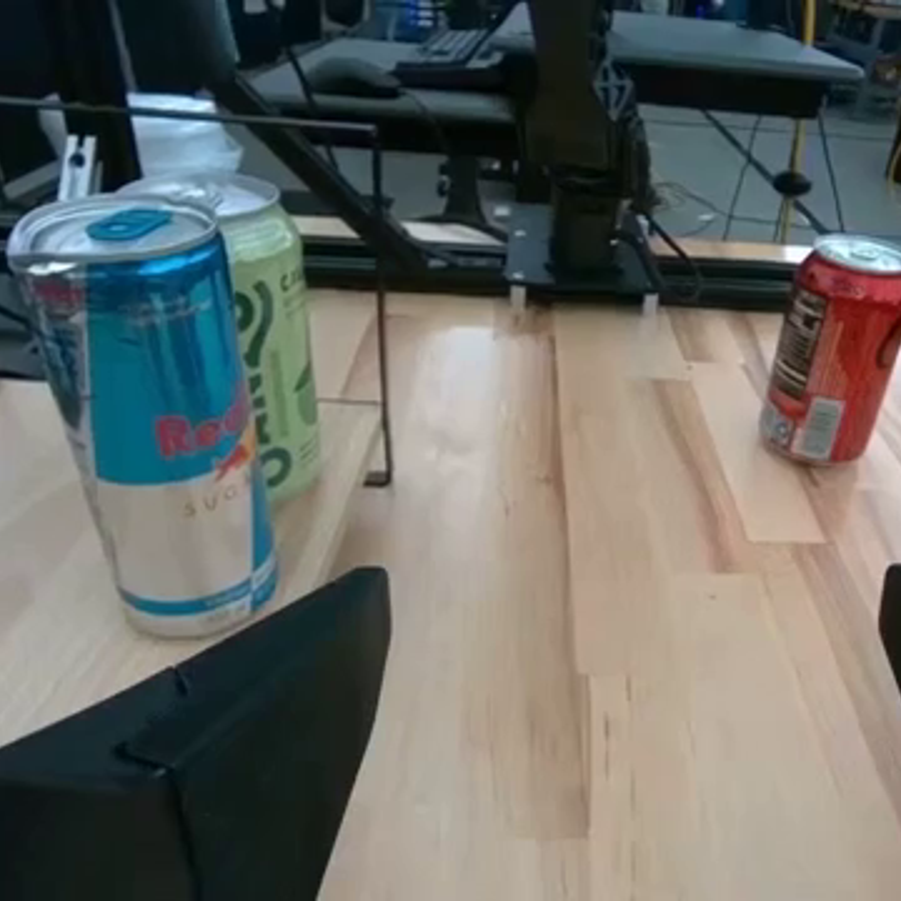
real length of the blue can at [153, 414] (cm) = 14.0
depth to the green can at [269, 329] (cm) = 29.3
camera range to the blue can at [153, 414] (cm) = 22.3
